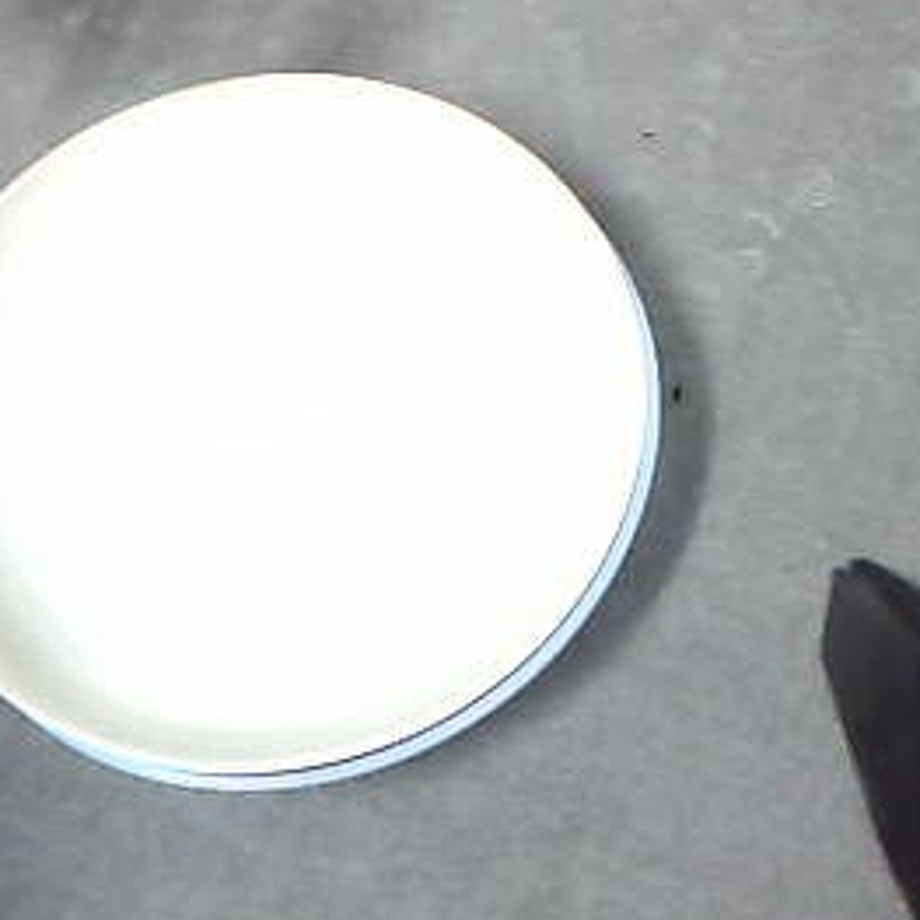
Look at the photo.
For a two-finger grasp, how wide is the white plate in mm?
200 mm
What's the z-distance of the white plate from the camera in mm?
440 mm
